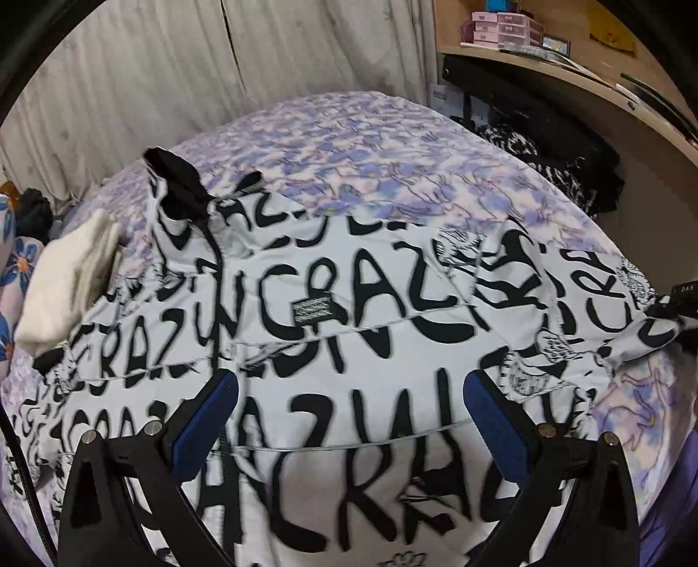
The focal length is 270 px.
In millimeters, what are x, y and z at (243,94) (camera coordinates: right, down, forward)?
(-475, -915, 902)

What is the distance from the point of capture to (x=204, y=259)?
335mm

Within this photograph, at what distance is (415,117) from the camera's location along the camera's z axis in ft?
2.029

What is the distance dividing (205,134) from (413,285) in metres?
1.078

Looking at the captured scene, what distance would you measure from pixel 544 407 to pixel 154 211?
518mm

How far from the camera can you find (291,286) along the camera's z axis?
0.300 metres

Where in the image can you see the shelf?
(545, 65)

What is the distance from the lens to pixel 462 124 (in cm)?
90.3

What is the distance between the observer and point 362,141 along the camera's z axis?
531 mm

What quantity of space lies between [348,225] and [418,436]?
0.876 ft

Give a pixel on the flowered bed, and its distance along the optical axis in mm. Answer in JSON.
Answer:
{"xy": [358, 144], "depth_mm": 523}

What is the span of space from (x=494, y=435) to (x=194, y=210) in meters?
0.394

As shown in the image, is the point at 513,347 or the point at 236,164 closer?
the point at 513,347

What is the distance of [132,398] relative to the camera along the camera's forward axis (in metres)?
0.223

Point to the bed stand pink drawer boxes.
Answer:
(501, 29)

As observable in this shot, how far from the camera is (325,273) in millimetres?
307

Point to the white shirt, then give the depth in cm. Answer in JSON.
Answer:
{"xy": [349, 331], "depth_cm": 25.4}

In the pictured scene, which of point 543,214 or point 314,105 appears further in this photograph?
point 314,105

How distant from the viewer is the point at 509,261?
242 mm

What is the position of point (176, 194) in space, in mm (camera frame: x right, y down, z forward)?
(-255, -151, 321)

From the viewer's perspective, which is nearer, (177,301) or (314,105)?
(177,301)
